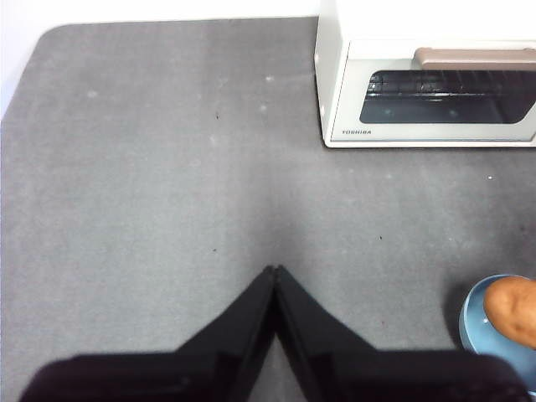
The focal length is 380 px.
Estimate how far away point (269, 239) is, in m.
0.494
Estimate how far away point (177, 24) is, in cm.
75.2
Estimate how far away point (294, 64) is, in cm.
69.2
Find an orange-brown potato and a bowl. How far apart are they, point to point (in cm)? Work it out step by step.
Orange-brown potato: at (511, 296), depth: about 37.7 cm
Bowl: at (481, 338), depth: about 42.1 cm
Difference in the image plane: about 5.8 cm
Depth difference = 42.1 - 37.7 = 4.4 cm
Distance = sqrt(difference in the image plane^2 + depth difference^2) = sqrt(5.8^2 + 4.4^2) = 7.3 cm
